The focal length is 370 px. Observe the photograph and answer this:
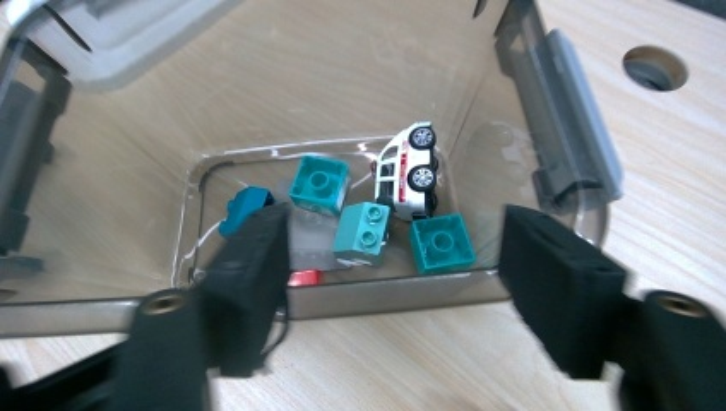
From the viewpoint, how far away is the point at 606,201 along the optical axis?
12.4 cm

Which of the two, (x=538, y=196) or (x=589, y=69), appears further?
(x=589, y=69)

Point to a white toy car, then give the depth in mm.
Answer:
(410, 168), 226 mm

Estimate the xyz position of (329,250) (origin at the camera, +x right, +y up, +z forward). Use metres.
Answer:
(-0.022, -0.031, 0.251)

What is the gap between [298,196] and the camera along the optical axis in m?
0.244

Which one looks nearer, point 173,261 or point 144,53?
point 173,261

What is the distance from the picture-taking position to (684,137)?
280 mm

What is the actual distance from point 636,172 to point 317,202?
0.232 m

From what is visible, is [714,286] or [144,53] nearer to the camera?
[714,286]

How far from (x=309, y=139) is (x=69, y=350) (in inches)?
8.40

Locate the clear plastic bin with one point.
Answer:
(343, 110)

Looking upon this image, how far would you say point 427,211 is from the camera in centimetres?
22.6

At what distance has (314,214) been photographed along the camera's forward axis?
0.856 feet

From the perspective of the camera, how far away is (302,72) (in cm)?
32.0

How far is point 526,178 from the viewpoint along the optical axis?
15.7 centimetres

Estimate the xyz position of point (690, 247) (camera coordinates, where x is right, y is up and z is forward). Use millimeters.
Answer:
(219, -28, 246)

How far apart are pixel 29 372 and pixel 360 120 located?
27.5 centimetres

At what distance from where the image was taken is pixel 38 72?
0.173 meters

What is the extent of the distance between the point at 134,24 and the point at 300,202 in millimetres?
259
